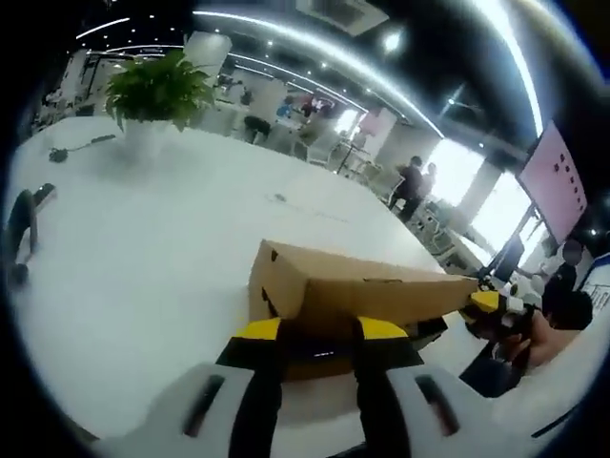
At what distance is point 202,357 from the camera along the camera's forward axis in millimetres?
171

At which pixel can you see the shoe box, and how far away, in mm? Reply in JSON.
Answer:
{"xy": [358, 301], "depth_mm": 116}

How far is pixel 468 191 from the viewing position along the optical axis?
10.873ft

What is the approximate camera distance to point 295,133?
2.806m

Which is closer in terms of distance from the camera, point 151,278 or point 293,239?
point 151,278

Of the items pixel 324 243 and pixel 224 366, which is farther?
pixel 324 243

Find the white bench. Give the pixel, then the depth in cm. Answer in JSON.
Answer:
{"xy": [143, 258], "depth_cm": 22.1}

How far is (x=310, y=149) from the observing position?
2605mm

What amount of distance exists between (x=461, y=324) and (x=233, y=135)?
3427 mm

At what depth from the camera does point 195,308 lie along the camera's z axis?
216 mm

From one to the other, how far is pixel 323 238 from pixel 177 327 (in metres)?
0.395

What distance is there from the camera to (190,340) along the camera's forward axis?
179 mm

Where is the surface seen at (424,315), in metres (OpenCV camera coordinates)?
(0.100, 0.076, 0.154)

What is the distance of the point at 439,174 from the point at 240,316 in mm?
4963

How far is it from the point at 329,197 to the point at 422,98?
166.87 inches

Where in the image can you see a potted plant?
(157, 95)

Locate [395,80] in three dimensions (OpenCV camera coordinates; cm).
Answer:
(166.0, -317.3, 309.5)

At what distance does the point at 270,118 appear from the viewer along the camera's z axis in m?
2.273

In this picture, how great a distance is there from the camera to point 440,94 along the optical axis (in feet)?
8.515

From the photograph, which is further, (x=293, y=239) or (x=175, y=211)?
(x=293, y=239)
